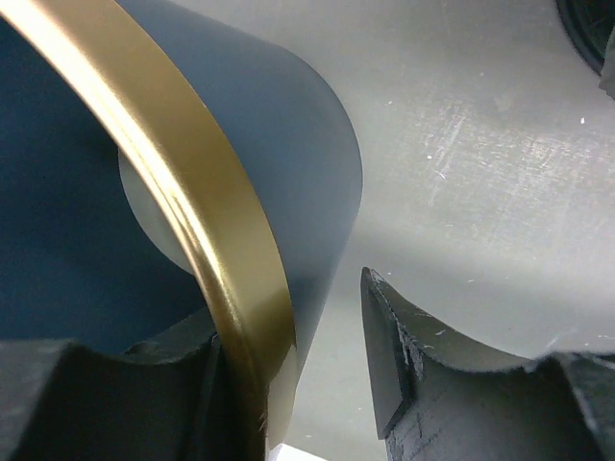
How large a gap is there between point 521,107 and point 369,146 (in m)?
0.113

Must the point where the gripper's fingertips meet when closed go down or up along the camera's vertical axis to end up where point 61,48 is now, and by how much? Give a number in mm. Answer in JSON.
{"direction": "up", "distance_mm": 56}

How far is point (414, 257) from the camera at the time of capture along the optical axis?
1.058 feet

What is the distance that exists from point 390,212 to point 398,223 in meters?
0.011

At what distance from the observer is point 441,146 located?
11.39 inches

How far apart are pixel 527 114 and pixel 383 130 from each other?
0.338 ft

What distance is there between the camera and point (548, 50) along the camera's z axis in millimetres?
256

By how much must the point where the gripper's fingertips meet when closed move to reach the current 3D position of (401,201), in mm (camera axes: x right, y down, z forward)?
(72, -44, 160)

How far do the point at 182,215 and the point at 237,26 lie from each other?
260mm

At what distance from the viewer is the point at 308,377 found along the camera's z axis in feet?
0.262

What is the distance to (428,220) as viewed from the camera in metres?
0.310

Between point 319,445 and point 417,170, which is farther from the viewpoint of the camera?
point 319,445

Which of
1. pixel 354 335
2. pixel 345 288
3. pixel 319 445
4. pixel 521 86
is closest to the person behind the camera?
pixel 354 335

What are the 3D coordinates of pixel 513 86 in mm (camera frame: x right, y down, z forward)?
(144, -104, 267)

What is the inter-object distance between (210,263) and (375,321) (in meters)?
0.070

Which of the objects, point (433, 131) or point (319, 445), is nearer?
point (433, 131)

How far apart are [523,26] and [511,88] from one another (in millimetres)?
40

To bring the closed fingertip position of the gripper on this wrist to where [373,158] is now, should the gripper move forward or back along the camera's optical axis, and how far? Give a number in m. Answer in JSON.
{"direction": "forward", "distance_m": 0.153}

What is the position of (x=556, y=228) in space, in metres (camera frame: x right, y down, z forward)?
(0.192, -0.002, 0.292)

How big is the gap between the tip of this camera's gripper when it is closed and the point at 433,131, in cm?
19.1

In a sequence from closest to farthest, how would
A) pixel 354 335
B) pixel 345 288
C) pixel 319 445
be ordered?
1. pixel 354 335
2. pixel 345 288
3. pixel 319 445

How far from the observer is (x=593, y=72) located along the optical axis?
0.255m

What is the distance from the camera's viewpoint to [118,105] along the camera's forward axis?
0.077 meters

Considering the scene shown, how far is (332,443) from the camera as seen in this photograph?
0.069m

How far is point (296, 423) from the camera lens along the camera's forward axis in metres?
0.060

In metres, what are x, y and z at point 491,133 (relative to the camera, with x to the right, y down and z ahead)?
(0.134, -0.074, 0.279)
